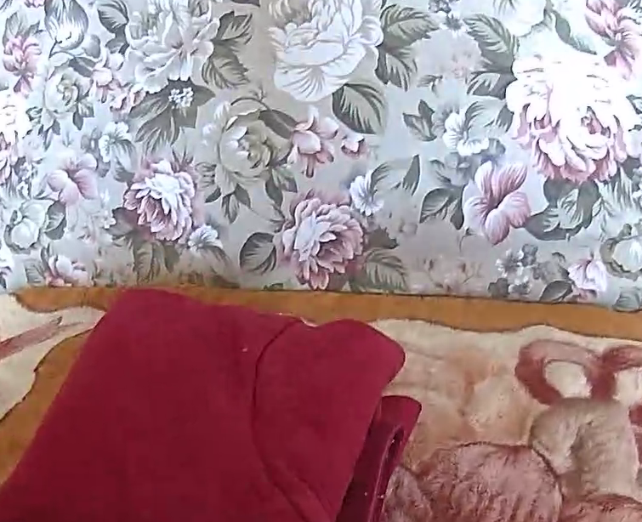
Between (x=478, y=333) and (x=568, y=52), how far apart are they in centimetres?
27.1

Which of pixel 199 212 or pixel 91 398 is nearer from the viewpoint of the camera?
pixel 91 398

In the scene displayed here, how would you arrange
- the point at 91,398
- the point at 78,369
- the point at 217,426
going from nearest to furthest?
the point at 217,426
the point at 91,398
the point at 78,369

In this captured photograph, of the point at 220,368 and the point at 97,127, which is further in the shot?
the point at 97,127

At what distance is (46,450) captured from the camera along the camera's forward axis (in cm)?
21.8

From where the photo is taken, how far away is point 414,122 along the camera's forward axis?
1.441ft

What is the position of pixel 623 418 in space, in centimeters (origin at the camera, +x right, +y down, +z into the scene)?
(19.7, 8.4, 28.7)

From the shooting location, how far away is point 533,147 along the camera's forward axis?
1.374 feet

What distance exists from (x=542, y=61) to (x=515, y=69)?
27mm

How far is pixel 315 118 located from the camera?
1.492ft

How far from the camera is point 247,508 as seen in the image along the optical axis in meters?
0.168

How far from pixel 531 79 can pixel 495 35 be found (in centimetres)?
4.9

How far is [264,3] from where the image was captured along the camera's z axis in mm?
462

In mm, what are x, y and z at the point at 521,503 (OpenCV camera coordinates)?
(108, 117, 237)

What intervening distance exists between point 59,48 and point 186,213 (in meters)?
0.261

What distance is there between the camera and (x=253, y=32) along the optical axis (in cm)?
46.8

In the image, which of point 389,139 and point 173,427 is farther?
point 389,139

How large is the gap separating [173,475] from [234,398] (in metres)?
0.053

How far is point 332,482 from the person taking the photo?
0.183m

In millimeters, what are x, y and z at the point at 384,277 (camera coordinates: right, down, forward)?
(56, 13, 464)

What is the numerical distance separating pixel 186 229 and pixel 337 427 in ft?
1.056

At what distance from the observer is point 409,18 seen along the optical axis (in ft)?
1.438

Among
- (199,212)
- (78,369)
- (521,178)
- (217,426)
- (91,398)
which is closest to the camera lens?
(217,426)
